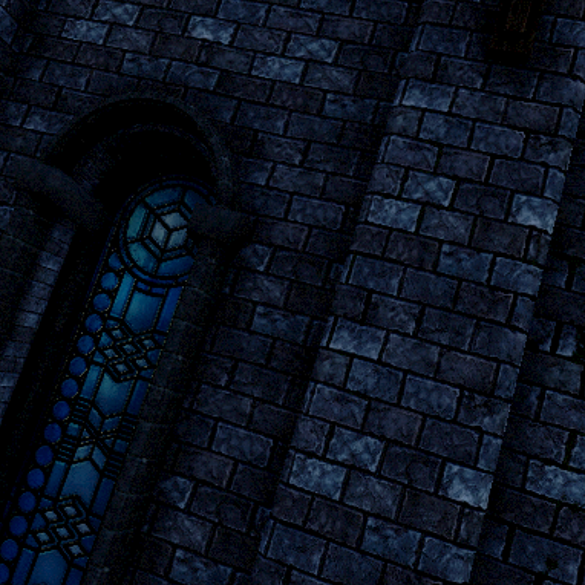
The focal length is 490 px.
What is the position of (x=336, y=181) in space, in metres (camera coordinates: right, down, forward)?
(0.29, -0.70, 3.18)

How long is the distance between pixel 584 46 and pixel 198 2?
2576mm

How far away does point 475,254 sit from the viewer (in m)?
2.64

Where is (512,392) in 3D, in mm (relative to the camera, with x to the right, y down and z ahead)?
(1138, 522, 2477)

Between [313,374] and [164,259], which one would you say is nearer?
[313,374]

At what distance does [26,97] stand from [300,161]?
2.12 m

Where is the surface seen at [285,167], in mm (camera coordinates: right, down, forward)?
(-39, -806, 3258)

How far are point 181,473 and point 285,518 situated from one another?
0.76 metres

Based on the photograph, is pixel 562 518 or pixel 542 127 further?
pixel 542 127

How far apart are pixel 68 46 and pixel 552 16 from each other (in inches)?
129

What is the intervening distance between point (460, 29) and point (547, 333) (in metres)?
1.86

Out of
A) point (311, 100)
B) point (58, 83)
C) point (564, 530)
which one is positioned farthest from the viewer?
point (58, 83)

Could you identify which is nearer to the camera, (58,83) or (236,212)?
(236,212)

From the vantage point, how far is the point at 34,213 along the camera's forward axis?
322 centimetres

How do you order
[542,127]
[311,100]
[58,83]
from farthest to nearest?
[58,83]
[311,100]
[542,127]

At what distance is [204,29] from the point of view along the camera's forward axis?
3.61 m

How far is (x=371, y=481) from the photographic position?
2.44 metres

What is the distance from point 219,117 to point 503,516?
303 cm

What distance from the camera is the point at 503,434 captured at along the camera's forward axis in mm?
2437

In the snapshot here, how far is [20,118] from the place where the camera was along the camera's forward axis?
3.67 meters

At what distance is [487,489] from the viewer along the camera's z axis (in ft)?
7.80

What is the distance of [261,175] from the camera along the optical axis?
3271 mm

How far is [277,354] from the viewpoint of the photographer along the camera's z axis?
9.73 feet
